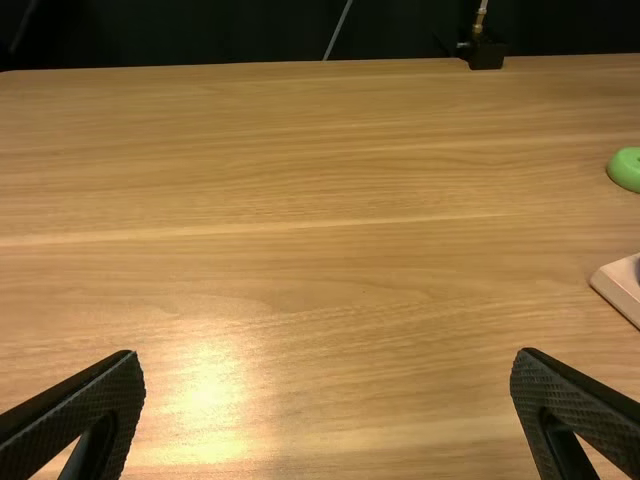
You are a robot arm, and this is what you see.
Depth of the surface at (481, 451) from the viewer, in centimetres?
19.0 centimeters
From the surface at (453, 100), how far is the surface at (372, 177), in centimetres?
19.7 centimeters
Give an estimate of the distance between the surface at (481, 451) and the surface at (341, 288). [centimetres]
12.2 centimeters
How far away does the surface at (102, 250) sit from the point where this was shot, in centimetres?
29.0 centimeters
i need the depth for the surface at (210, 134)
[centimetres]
41.3 centimeters
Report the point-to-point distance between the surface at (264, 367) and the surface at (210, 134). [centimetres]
27.8 centimeters
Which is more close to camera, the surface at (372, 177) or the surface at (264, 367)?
the surface at (264, 367)
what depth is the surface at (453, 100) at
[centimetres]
47.3 centimeters
